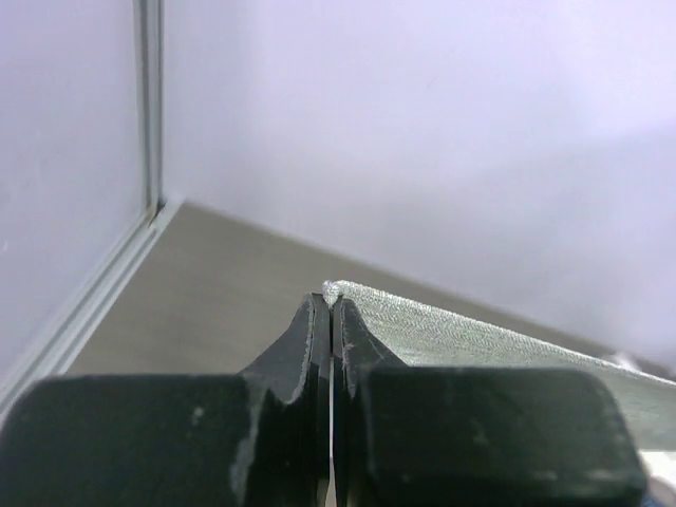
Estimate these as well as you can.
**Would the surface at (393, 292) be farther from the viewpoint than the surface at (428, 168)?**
Yes.

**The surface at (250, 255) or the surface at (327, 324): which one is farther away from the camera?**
The surface at (250, 255), it's more distant.

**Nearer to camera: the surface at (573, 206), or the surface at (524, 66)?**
The surface at (524, 66) sits closer.

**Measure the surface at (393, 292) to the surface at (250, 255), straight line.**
It's about 11.3 in.

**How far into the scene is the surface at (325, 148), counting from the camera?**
Maybe 26.3 in.

